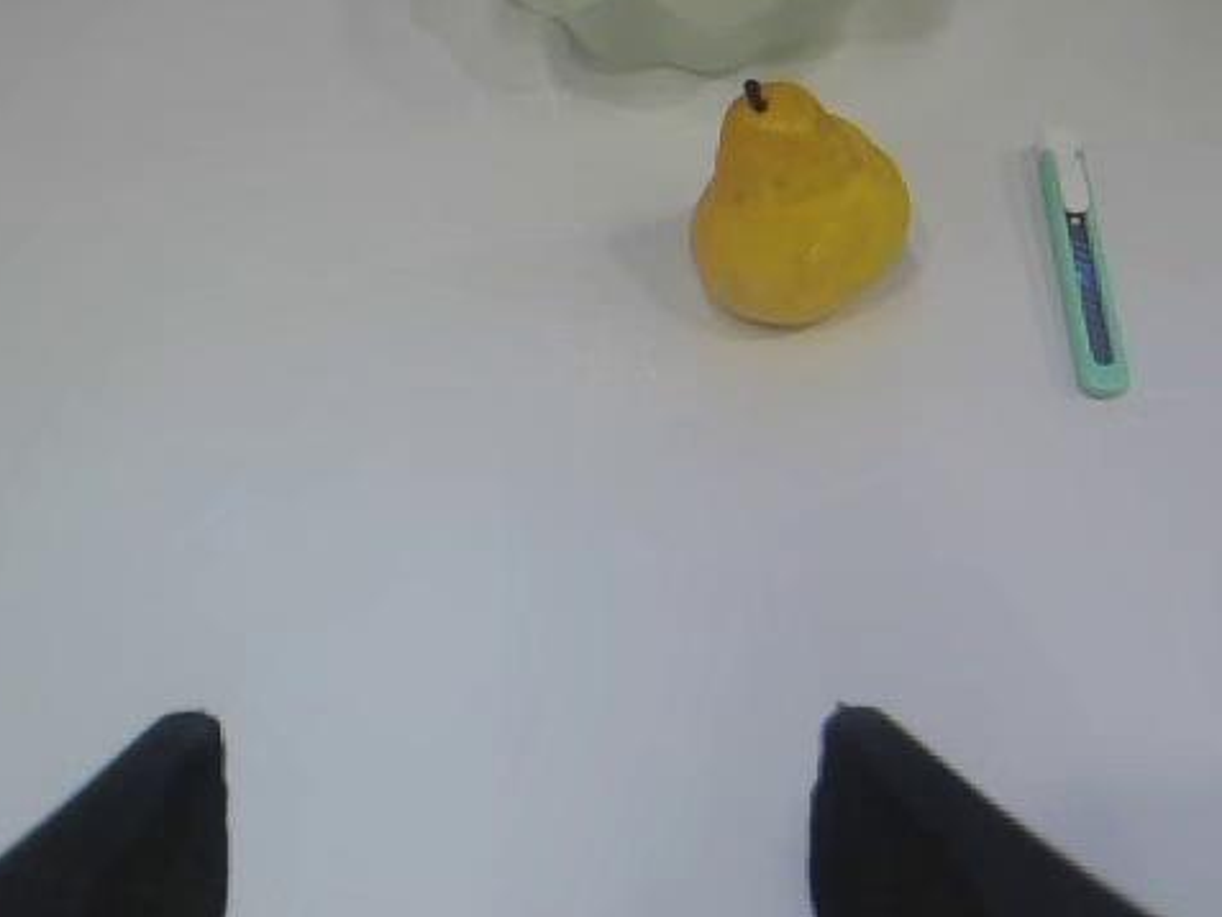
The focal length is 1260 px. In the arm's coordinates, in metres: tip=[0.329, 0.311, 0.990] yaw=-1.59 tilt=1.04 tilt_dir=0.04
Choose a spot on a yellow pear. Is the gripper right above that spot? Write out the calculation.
Yellow pear: at (798, 216)
Spot straight below the gripper: below the image
Error right in the image ≈ 0.080 m
Error up in the image ≈ 0.273 m
Image right, in the arm's axes = (cos(yaw), sin(yaw)) = (cos(-1.59), sin(-1.59)) = (-0.019, -1.000)
Image up, in the arm's axes = (-sin(yaw), cos(yaw)) = (1.000, -0.019)
Move = error right × image right + error up × image up = 0.080 × (-0.019, -1.000) + 0.273 × (1.000, -0.019) = (0.271, -0.085) m
New position = tip + move = (0.329, 0.311) + (0.271, -0.085) = (0.600, 0.226) m
Distance to move = √(0.271² + (-0.085)²) = 0.284 m
Lined up (within 0.02 m)? 0.284 ≥ 0.02, so no
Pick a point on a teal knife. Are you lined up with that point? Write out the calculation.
Teal knife: at (1079, 267)
Spot straight below the gripper: below the image
Error right in the image ≈ 0.185 m
Error up in the image ≈ 0.287 m
Image right, in the arm's axes = (cos(yaw), sin(yaw)) = (cos(-1.59), sin(-1.59)) = (-0.019, -1.000)
Image up, in the arm's axes = (-sin(yaw), cos(yaw)) = (1.000, -0.019)
Move = error right × image right + error up × image up = 0.185 × (-0.019, -1.000) + 0.287 × (1.000, -0.019) = (0.283, -0.190) m
New position = tip + move = (0.329, 0.311) + (0.283, -0.190) = (0.612, 0.121) m
Distance to move = √(0.283² + (-0.190)²) = 0.341 m
Lined up (within 0.02 m)? 0.341 ≥ 0.02, so no
